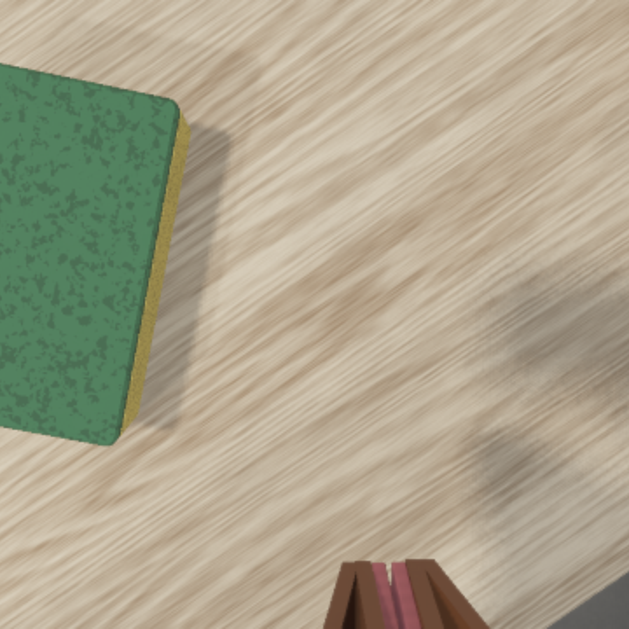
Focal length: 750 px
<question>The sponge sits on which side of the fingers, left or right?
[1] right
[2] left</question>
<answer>[2] left</answer>
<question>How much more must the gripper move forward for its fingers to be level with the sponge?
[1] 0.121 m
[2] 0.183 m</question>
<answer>[1] 0.121 m</answer>
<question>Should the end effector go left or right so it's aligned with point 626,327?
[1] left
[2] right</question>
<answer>[2] right</answer>
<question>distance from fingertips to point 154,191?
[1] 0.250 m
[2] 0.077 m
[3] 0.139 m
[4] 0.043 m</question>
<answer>[3] 0.139 m</answer>
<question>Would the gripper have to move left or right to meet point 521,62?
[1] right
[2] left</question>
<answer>[1] right</answer>
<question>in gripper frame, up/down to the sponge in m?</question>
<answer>0.013 m up.</answer>
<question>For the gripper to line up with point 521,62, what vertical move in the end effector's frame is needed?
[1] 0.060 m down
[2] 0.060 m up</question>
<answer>[2] 0.060 m up</answer>
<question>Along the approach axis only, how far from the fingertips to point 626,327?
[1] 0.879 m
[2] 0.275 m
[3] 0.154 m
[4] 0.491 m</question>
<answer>[3] 0.154 m</answer>
